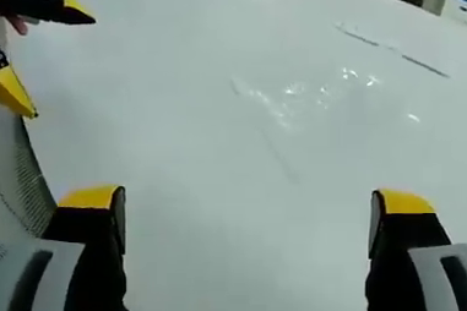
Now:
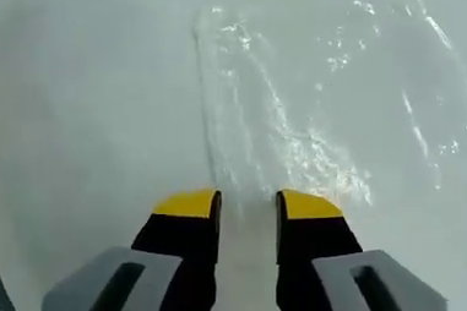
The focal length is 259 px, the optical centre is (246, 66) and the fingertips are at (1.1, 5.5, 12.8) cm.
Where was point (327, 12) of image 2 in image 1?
[302, 73]
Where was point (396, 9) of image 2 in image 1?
[344, 73]
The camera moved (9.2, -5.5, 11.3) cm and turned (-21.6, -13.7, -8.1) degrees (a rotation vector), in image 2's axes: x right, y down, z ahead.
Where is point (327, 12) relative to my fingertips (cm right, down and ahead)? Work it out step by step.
Same point in image 1: (302, 73)
Lens distortion: too large to triangulate
Estimated depth ≈ 20.3 cm
Right of the camera ≈ 6.7 cm
Down from the camera ≈ -4.4 cm
From the fingertips = (right, down, depth) - fingertips = (6.7, -4.4, 20.3) - (1.1, 5.5, 12.8) = (5.6, -9.9, 7.5) cm
Is that point where the fingertips would close? no
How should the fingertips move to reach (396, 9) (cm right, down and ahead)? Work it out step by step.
Same point in image 1: (344, 73)
Lens distortion: too large to triangulate
Estimated depth ≈ 21.3 cm
Right of the camera ≈ 14.4 cm
Down from the camera ≈ -5.5 cm
From the fingertips = (right, down, depth) - fingertips = (14.4, -5.5, 21.3) - (1.1, 5.5, 12.8) = (13.3, -11.0, 8.5) cm
Is that point where the fingertips would close? no
